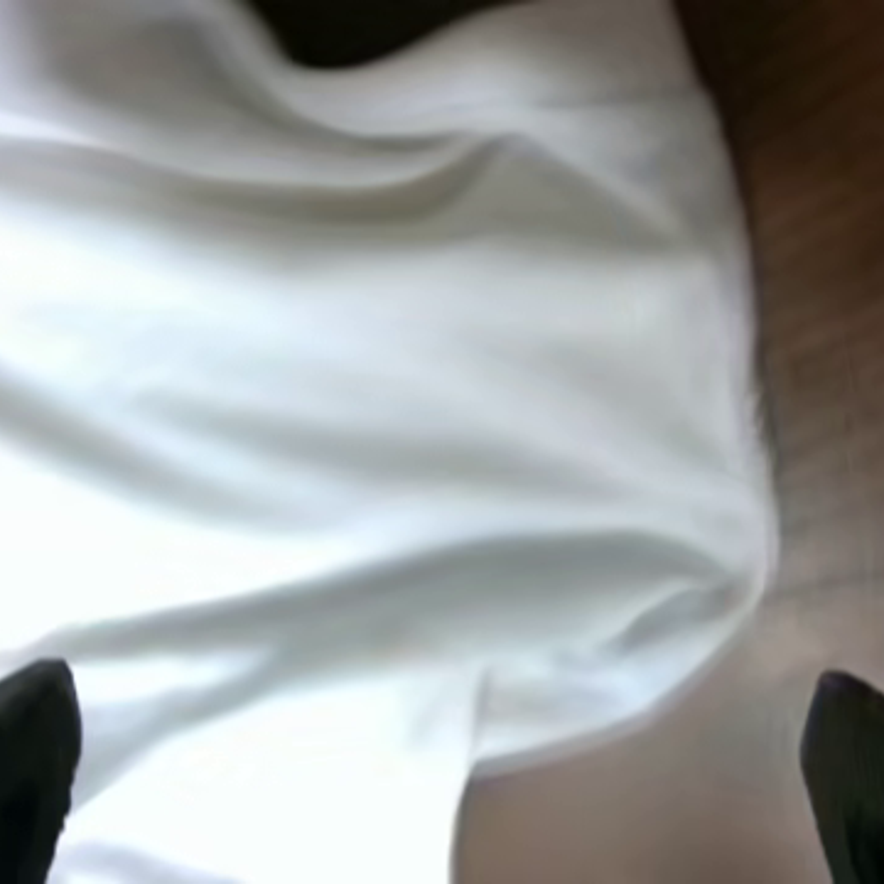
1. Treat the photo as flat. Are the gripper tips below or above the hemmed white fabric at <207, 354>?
below
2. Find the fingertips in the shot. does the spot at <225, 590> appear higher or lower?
higher
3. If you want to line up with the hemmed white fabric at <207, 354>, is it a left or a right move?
left
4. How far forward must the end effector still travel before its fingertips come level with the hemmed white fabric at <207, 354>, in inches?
3.3 inches
